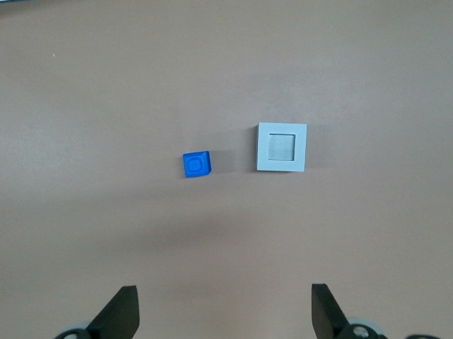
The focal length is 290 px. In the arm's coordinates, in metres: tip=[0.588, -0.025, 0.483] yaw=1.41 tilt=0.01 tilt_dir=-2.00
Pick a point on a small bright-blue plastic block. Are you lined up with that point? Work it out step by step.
Small bright-blue plastic block: pixel (196, 162)
Where the gripper would land: (244, 178)
Error right in the picture ≈ -0.088 m
Error up in the picture ≈ 0.041 m
Picture right, in the arm's axes = (cos(yaw), sin(yaw)) = (cos(1.41), sin(1.41)) = (0.160, 0.987)
Picture up, in the arm's axes = (-sin(yaw), cos(yaw)) = (-0.987, 0.160)
Move = error right * picture right + error up * picture up = -0.088 * (0.160, 0.987) + 0.041 * (-0.987, 0.160) = (-0.055, -0.080) m
Goal = tip + move = (0.588, -0.025) + (-0.055, -0.080) = (0.533, -0.105) m
Distance to move = sqrt((-0.055)^2 + (-0.080)^2) = 0.097 m
Lined up (within 0.02 m)? 0.097 >= 0.02, so no
